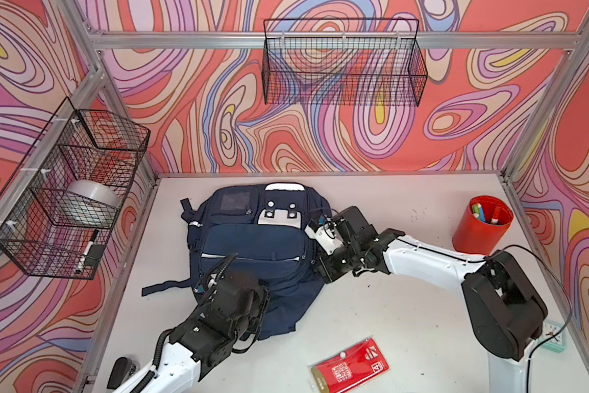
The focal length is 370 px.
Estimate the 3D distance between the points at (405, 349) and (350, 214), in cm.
36.2
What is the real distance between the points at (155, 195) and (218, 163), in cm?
22.4
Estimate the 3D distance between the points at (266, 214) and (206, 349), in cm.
47.3
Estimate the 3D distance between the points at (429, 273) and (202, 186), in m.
0.900
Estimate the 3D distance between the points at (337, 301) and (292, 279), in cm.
15.4
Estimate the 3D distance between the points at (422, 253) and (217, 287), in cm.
34.4
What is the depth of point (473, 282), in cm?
51.6
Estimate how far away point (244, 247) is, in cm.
94.3
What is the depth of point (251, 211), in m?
1.001
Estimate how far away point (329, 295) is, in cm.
97.4
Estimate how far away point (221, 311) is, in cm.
61.4
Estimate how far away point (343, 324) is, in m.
0.912
